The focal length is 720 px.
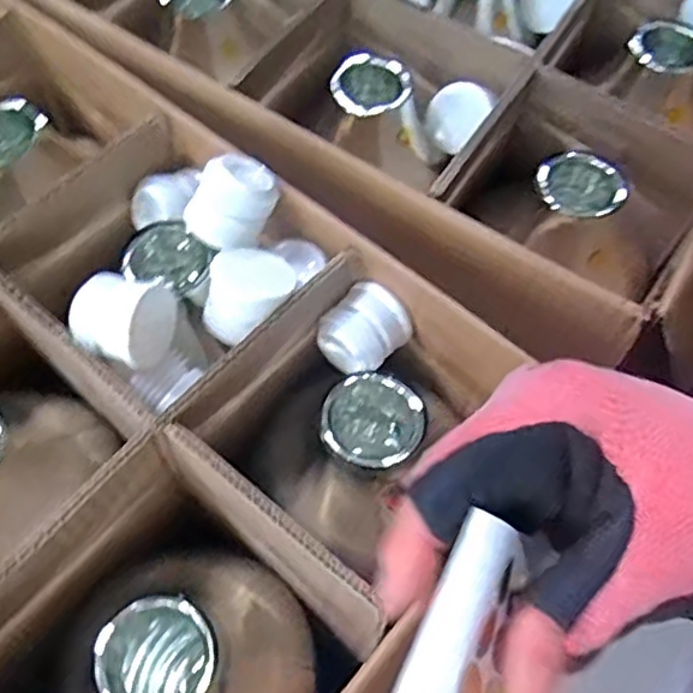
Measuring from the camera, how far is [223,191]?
388 millimetres

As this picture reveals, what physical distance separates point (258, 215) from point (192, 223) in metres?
0.039

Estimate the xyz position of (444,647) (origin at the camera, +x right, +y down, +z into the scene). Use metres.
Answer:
(0.022, 0.067, 0.159)

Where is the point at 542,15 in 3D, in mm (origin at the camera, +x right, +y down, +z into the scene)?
(146, -248, 555)

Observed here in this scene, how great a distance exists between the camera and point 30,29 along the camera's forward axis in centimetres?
47.8

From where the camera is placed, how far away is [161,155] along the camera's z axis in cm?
44.1

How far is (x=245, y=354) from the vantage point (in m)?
0.361

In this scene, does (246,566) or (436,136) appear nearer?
(246,566)

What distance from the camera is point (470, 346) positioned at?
1.248ft

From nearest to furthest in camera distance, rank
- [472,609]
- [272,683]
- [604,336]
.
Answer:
[472,609] < [272,683] < [604,336]

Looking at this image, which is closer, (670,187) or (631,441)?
(631,441)

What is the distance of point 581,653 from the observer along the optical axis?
6.56 inches

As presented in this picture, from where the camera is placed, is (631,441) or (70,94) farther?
(70,94)

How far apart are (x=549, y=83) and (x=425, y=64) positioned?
95 millimetres

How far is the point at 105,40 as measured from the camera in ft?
1.519

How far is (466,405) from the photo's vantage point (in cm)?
42.6

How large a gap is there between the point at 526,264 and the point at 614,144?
15.1 centimetres

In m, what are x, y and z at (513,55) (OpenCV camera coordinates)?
(0.108, -0.189, 0.481)

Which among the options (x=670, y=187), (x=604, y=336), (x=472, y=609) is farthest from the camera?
(x=670, y=187)

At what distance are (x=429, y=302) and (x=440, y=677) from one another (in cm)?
24.7

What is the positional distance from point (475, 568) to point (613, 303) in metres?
0.253

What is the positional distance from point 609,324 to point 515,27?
0.952 feet

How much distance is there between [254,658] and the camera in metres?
0.347
